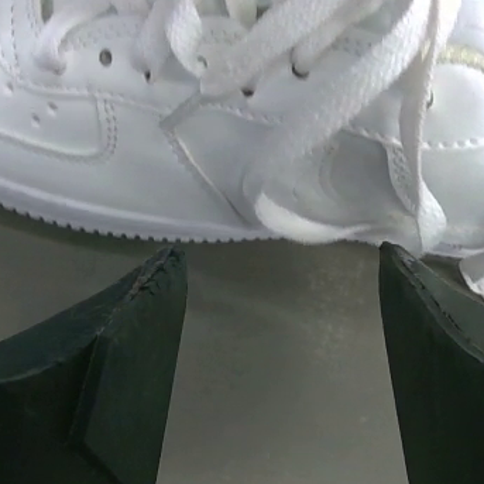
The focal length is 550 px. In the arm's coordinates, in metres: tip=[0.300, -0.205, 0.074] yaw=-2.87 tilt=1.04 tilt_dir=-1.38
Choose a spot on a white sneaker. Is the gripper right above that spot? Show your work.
White sneaker: pixel (110, 64)
Where the gripper would land: (261, 265)
Offset right in the image ≈ -0.046 m
Offset up in the image ≈ 0.048 m
Image right, in the arm's axes = (cos(yaw), sin(yaw)) = (cos(-2.87), sin(-2.87)) = (-0.963, -0.268)
Image up, in the arm's axes = (-sin(yaw), cos(yaw)) = (0.268, -0.963)
Move = offset right * image right + offset up * image up = -0.046 * (-0.963, -0.268) + 0.048 * (0.268, -0.963) = (0.057, -0.034) m
Goal = tip + move = (0.300, -0.205) + (0.057, -0.034) = (0.357, -0.239) m
Distance to move = sqrt(0.057^2 + (-0.034)^2) = 0.066 m
Lined up (within 0.02 m)? 0.066 >= 0.02, so no
